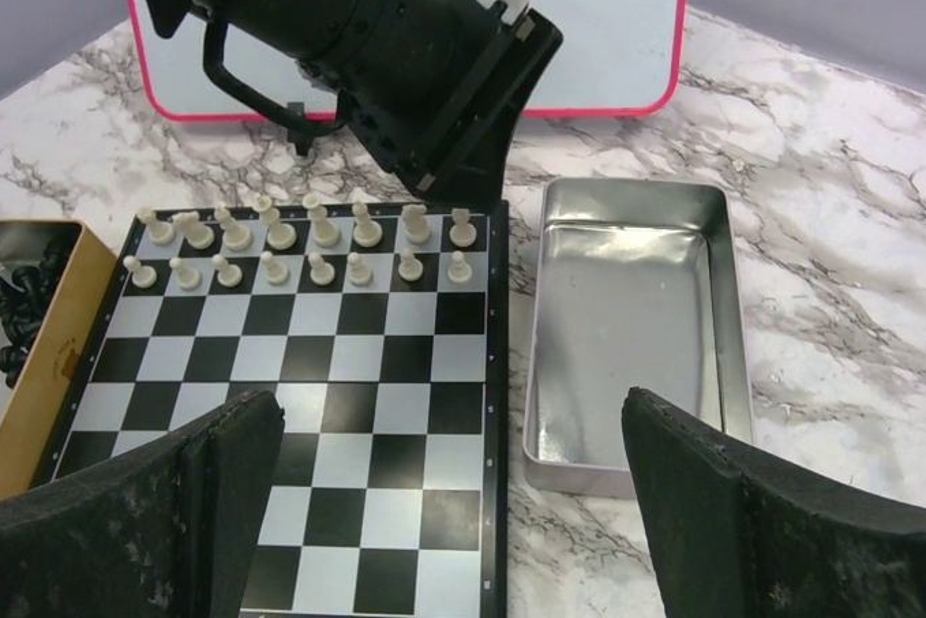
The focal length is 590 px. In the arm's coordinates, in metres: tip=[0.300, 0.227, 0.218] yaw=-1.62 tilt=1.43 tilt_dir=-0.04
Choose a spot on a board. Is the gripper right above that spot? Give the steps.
Board: pixel (375, 358)
Going straight down, the gripper lands at: (486, 553)
Error right in the image ≈ -0.066 m
Error up in the image ≈ 0.116 m
Image right, in the arm's axes = (cos(yaw), sin(yaw)) = (cos(-1.62), sin(-1.62)) = (-0.049, -0.999)
Image up, in the arm's axes = (-sin(yaw), cos(yaw)) = (0.999, -0.049)
Move = error right × image right + error up × image up = -0.066 × (-0.049, -0.999) + 0.116 × (0.999, -0.049) = (0.119, 0.060) m
Goal = tip + move = (0.300, 0.227) + (0.119, 0.060) = (0.419, 0.287) m
Distance to move = √(0.119² + 0.060²) = 0.133 m
Lined up (within 0.02 m)? 0.133 ≥ 0.02, so no
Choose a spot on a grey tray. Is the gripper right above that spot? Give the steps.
Grey tray: pixel (637, 296)
Going straight down, the gripper lands at: (486, 553)
Error right in the image ≈ 0.103 m
Error up in the image ≈ 0.160 m
Image right, in the arm's axes = (cos(yaw), sin(yaw)) = (cos(-1.62), sin(-1.62)) = (-0.049, -0.999)
Image up, in the arm's axes = (-sin(yaw), cos(yaw)) = (0.999, -0.049)
Move = error right × image right + error up × image up = 0.103 × (-0.049, -0.999) + 0.160 × (0.999, -0.049) = (0.155, -0.111) m
Goal = tip + move = (0.300, 0.227) + (0.155, -0.111) = (0.455, 0.116) m
Distance to move = √(0.155² + (-0.111)²) = 0.191 m
Lined up (within 0.02 m)? 0.191 ≥ 0.02, so no
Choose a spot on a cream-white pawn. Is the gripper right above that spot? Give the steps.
Cream-white pawn: pixel (142, 272)
Going straight down, the gripper lands at: (486, 553)
Error right in the image ≈ -0.236 m
Error up in the image ≈ 0.189 m
Image right, in the arm's axes = (cos(yaw), sin(yaw)) = (cos(-1.62), sin(-1.62)) = (-0.049, -0.999)
Image up, in the arm's axes = (-sin(yaw), cos(yaw)) = (0.999, -0.049)
Move = error right × image right + error up × image up = -0.236 × (-0.049, -0.999) + 0.189 × (0.999, -0.049) = (0.200, 0.227) m
Goal = tip + move = (0.300, 0.227) + (0.200, 0.227) = (0.500, 0.454) m
Distance to move = √(0.200² + 0.227²) = 0.303 m
Lined up (within 0.02 m)? 0.303 ≥ 0.02, so no
